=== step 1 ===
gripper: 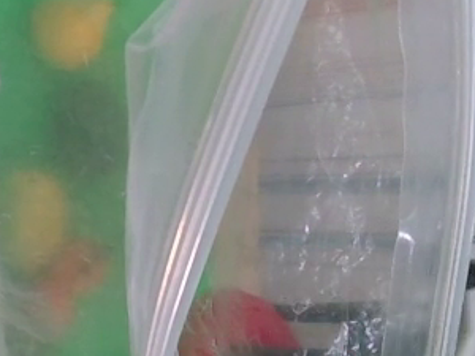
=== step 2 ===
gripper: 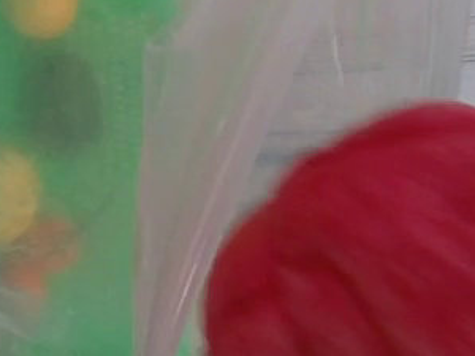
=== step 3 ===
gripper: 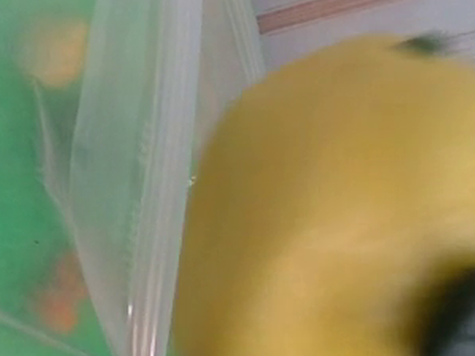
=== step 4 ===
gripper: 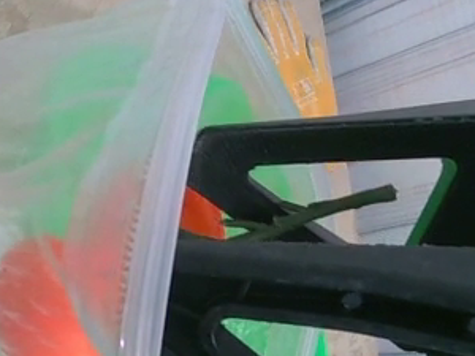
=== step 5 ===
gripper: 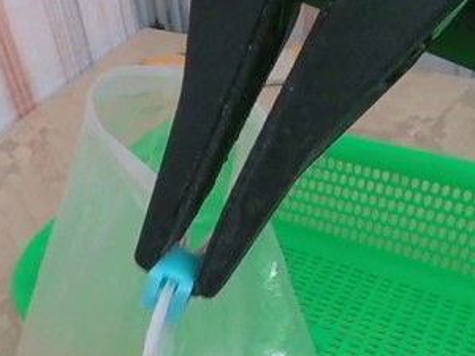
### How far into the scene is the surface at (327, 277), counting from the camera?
0.521 meters

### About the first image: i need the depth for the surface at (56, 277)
0.341 meters

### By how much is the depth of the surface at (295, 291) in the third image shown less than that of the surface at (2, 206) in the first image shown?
0.238 meters

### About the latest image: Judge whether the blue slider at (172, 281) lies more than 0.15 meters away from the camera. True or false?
False

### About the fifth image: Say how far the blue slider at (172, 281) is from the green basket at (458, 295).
0.428 meters

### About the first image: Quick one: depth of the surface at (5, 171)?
0.342 meters

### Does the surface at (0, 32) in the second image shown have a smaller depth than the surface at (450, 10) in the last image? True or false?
False

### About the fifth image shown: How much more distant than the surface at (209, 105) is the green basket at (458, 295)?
0.390 meters

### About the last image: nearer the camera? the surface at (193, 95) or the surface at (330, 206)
The surface at (193, 95)

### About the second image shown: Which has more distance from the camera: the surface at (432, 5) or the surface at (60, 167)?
The surface at (432, 5)

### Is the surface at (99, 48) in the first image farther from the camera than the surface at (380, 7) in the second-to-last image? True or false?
False

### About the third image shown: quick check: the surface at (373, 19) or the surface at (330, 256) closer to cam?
The surface at (330, 256)

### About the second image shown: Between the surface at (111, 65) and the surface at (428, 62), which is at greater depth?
The surface at (428, 62)

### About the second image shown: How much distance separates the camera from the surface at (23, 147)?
0.345 meters

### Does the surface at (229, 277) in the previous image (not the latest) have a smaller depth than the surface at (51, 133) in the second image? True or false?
True

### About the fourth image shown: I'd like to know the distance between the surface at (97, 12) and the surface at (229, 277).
0.499 meters

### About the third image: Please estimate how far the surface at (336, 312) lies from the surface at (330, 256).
0.009 meters

